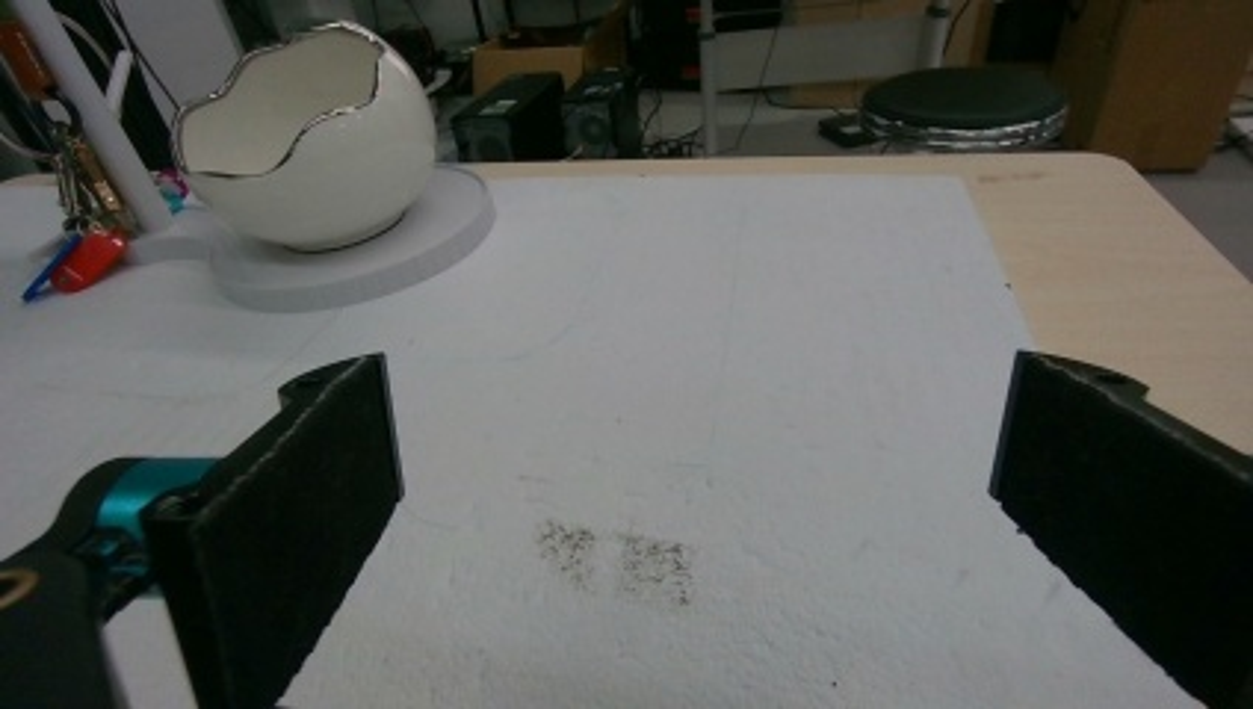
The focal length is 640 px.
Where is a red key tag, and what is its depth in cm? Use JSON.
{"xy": [98, 255], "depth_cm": 38.8}
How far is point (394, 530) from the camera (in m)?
0.214
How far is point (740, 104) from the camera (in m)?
2.436
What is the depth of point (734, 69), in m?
1.773
